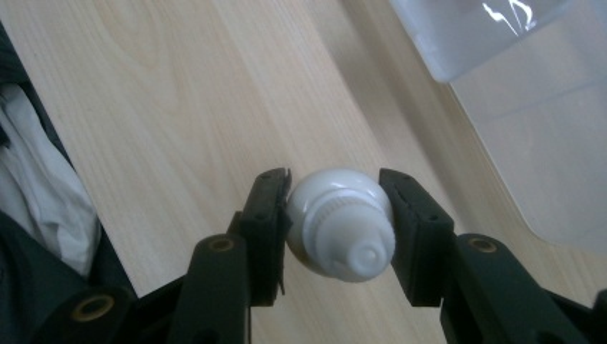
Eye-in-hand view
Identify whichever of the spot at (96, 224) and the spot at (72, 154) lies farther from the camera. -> the spot at (96, 224)
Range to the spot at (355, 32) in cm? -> 18.4 centimetres
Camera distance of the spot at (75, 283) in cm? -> 24.5 centimetres
